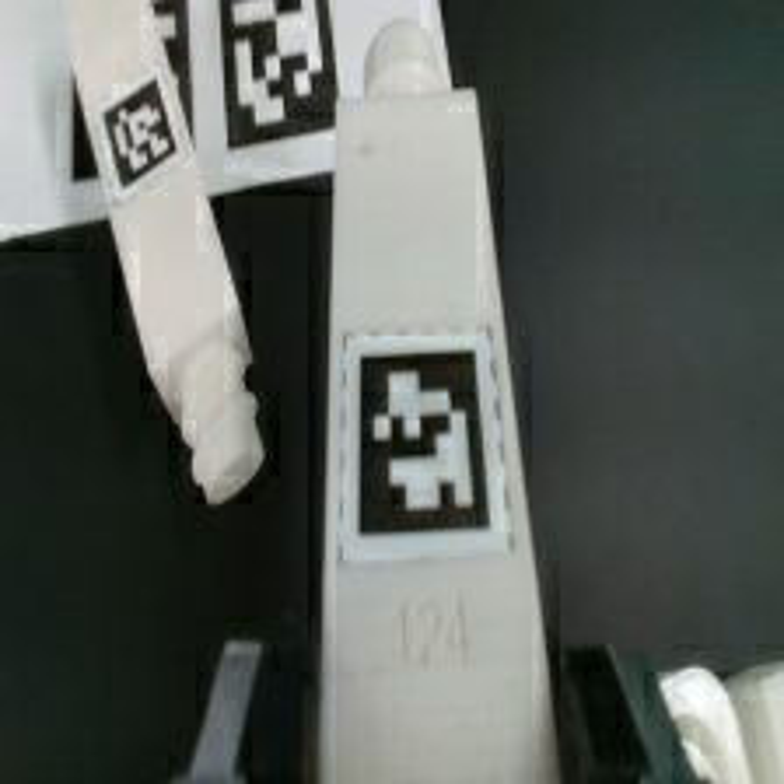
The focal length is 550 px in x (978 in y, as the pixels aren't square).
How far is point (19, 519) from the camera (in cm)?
19.3
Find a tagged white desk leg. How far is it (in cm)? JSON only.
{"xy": [183, 299], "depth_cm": 18.7}
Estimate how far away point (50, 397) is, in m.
0.20
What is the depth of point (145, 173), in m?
0.20
